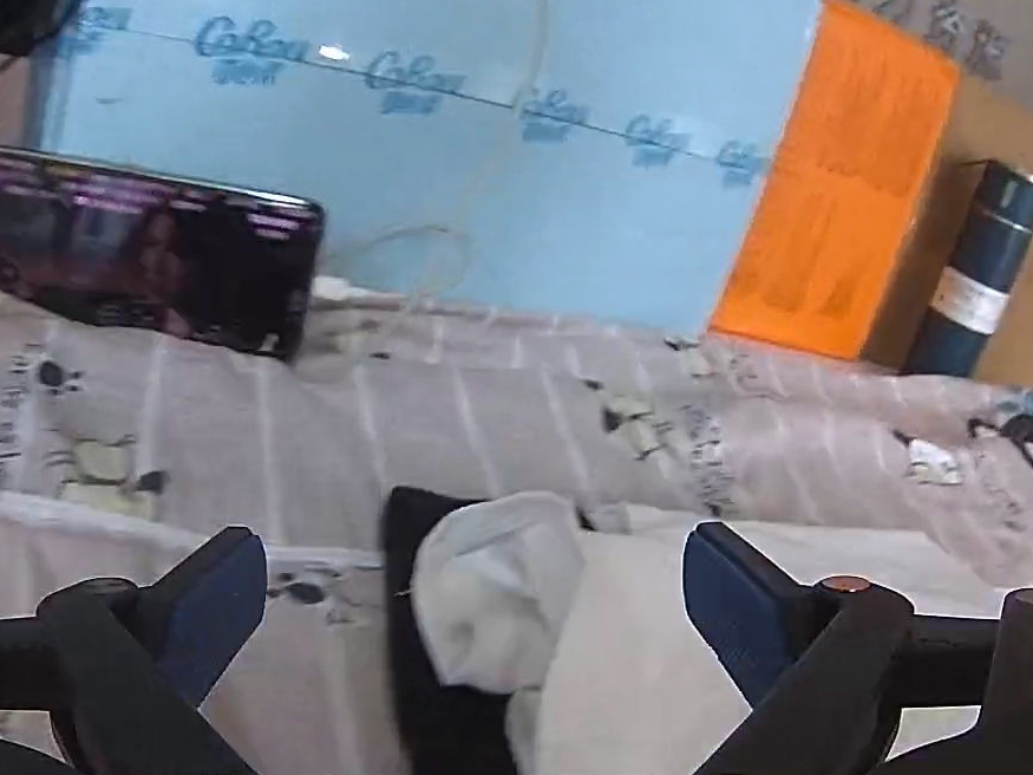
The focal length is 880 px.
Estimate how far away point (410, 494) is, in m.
0.305
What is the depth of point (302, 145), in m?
0.418
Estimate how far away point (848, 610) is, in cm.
9.3
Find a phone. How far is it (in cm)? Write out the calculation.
Location: (139, 248)
Endpoints: (127, 327), (154, 173)
Size in pixels = √((154 − 127)² + (327 − 173)²) = 156 px
Actual size ≈ 6.9 cm
Depth = focal length × actual size ÷ size in pixels = 880 × 6.9 ÷ 156 = 38.9 cm
